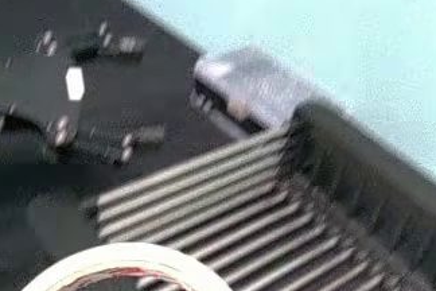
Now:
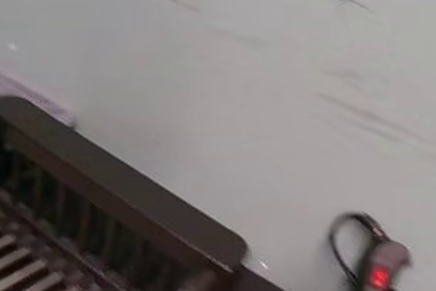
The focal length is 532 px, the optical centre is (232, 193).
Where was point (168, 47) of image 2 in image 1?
out of view
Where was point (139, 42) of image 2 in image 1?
[427, 53]
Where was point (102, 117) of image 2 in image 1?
[380, 115]
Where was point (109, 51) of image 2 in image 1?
[396, 59]
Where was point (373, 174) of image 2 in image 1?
out of view
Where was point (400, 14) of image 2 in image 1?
out of view
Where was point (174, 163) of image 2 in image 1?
out of view
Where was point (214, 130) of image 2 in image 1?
out of view
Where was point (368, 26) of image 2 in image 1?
out of view
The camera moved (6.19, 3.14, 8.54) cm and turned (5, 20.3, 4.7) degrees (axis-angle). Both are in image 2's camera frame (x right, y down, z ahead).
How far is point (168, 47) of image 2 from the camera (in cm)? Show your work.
Match in image 1: out of view, so can't triangulate
Depth by eye ≈ 39.6 cm
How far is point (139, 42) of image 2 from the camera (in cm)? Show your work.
Match in image 1: (427, 53)
Lens distortion: small
Corrected for the turn = (427, 53) rotated by (-5, -20.3, -4.7) degrees = (220, 102)
Shift in x = 220 - 139 = 81 px
Pixels from centre = 220 - 232 = -12 px
Depth = (focal length · move right - pixels from centre · move ahead) / shift = (532 · 6.19 - (-12) · 8.54) / 81 = (3293.08 - (-102.48)) / 81 = 3395.56 / 81 = 41.9 cm
